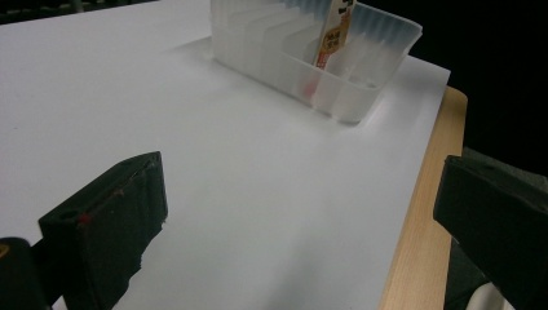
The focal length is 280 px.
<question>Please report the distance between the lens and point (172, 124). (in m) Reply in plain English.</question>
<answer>Close to 0.26 meters.</answer>
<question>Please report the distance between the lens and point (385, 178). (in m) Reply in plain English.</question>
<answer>Close to 0.26 meters.</answer>
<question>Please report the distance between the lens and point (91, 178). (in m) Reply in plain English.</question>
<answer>Close to 0.20 meters.</answer>
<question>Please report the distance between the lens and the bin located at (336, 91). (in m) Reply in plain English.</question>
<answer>Close to 0.29 meters.</answer>
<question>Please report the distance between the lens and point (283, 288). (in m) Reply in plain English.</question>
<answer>Close to 0.17 meters.</answer>
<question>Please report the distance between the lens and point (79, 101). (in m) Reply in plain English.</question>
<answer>Close to 0.26 meters.</answer>
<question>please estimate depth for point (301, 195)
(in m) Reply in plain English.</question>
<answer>I'd say 0.23 meters.</answer>
